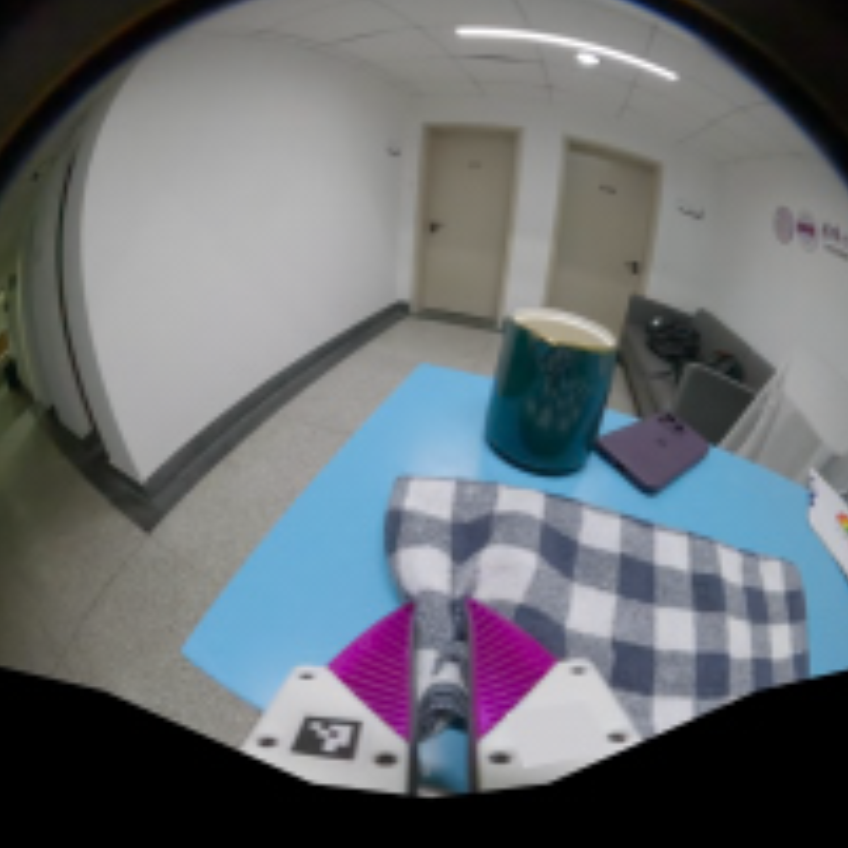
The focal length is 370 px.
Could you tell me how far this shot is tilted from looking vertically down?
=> 57°.
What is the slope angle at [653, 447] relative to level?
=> 1°.
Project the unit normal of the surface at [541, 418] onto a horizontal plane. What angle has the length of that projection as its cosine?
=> 5°.
